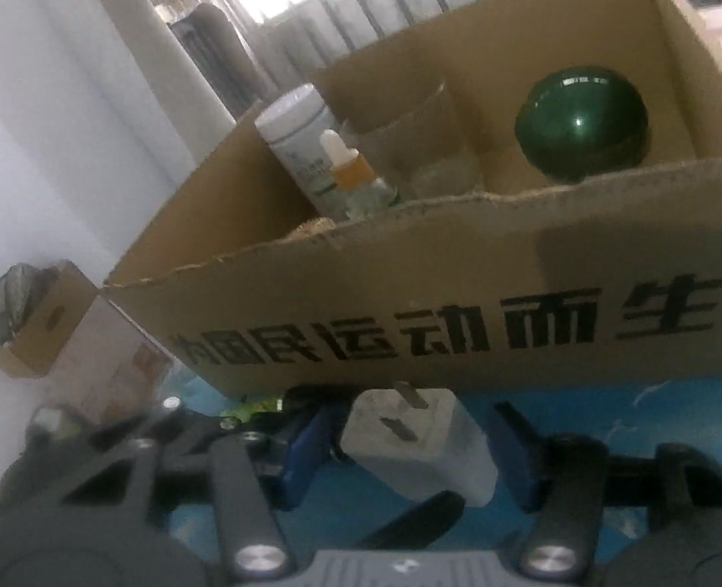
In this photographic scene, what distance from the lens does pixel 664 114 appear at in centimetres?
27.9

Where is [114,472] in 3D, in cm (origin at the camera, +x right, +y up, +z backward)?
(-4.7, -3.3, -8.1)

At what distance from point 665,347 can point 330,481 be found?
0.165 metres

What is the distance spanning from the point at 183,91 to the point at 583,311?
1.171 m

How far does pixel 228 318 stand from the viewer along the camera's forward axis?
0.226m

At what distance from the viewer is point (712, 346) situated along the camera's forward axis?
0.459 feet

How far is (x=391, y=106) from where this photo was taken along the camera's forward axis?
14.29 inches

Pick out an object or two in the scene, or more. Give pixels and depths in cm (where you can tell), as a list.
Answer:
- small carton (38, 330): 109.3 cm
- dropper bottle (356, 174): 27.5 cm
- white bottle (300, 148): 34.6 cm
- glass (426, 151)
- box (499, 317): 16.2 cm
- dark green ball (581, 124): 24.9 cm

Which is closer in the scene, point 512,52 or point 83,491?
point 83,491

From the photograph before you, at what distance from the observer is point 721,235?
10.3 centimetres

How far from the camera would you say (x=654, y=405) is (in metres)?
0.167

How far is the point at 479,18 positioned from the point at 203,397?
1.083ft

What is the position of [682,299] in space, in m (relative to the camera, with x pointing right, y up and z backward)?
(0.096, -0.002, -0.127)

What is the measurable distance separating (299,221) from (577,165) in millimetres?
231

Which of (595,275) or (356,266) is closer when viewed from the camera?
(595,275)

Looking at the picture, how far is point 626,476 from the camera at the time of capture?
77 mm

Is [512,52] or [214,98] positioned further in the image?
[214,98]

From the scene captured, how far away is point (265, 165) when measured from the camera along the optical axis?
38.8 centimetres
